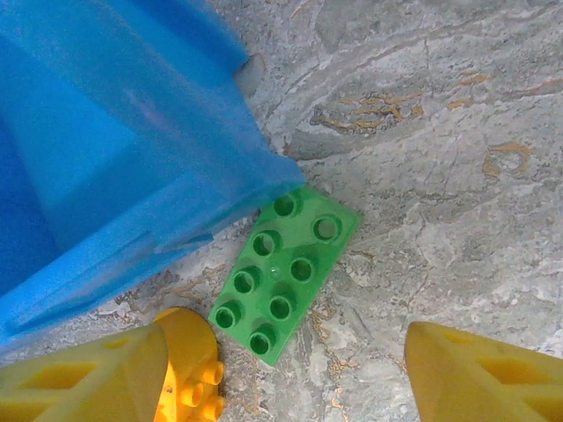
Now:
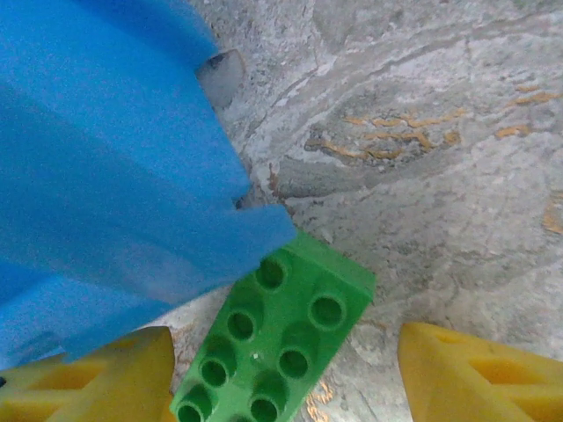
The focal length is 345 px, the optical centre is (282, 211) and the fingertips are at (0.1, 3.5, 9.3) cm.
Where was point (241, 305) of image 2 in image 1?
[263, 232]
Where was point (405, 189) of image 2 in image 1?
[384, 150]
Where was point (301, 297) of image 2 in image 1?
[306, 222]
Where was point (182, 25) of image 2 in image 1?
[222, 36]
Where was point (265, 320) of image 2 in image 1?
[280, 241]
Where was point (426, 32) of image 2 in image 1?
[396, 35]
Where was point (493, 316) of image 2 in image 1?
[451, 242]
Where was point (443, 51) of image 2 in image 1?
[409, 48]
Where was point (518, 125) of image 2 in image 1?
[463, 99]
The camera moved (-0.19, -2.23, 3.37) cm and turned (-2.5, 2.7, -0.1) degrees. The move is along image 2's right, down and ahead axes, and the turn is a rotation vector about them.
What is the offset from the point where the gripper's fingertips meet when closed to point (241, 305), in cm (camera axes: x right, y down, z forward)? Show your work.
Same point in image 1: (263, 232)
Lens distortion: small
Corrected for the turn = (263, 232) rotated by (2.5, -2.7, 0.1) degrees = (247, 217)
Shift in y = 217 - 305 = -88 px
Pixels from centre = 217 - 211 = 6 px
Depth = (focal length * move down - pixels from centre * move ahead) / shift = (345 * (-2.23) - 6 * 3.37) / (-88) = (-769.35 - 20.22) / (-88) = -789.57 / (-88) = 9.0 cm
Right of the camera = (x - centre x) * depth / focal length = (241 - 282) * 9.0 / 345 = -1.1 cm
Down from the camera = (y - centre y) * depth / focal length = (305 - 211) * 9.0 / 345 = 2.5 cm
Offset = (right, down, depth) - fingertips = (-1.1, 2.5, 9.0) - (0.1, 3.5, 9.3) = (-1.2, -1.0, -0.3) cm
Between the fingers? maybe
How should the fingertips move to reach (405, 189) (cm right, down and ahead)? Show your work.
Same point in image 1: (384, 150)
Lens distortion: small
Corrected for the turn = (384, 150) rotated by (2.5, -2.7, 0.1) degrees = (367, 135)
Shift in y = 135 - 189 = -54 px
Pixels from centre = 135 - 211 = -76 px
Depth = (focal length * move down - pixels from centre * move ahead) / shift = (345 * (-2.23) - (-76) * 3.37) / (-54) = (-769.35 - (-256.12)) / (-54) = -513.23 / (-54) = 9.5 cm
Right of the camera = (x - centre x) * depth / focal length = (405 - 282) * 9.5 / 345 = 3.4 cm
Down from the camera = (y - centre y) * depth / focal length = (189 - 211) * 9.5 / 345 = -0.6 cm
Offset = (right, down, depth) - fingertips = (3.4, -0.6, 9.5) - (0.1, 3.5, 9.3) = (3.3, -4.1, 0.2) cm
Between the fingers? no
